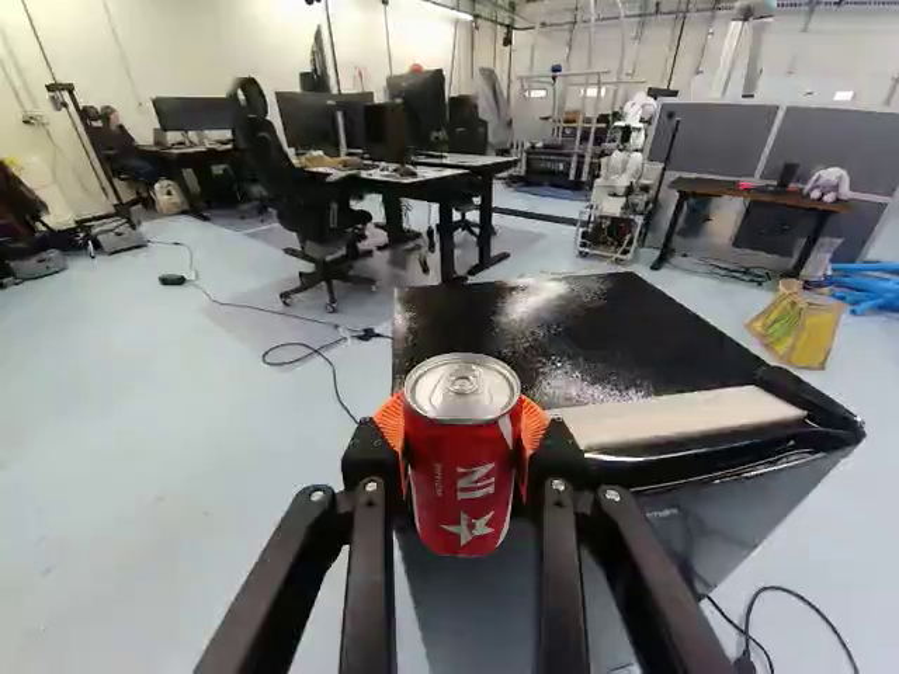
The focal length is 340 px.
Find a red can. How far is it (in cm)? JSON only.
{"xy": [464, 396], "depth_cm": 16.0}
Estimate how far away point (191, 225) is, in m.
3.94
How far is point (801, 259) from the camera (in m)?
2.37
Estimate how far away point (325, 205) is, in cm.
182.8
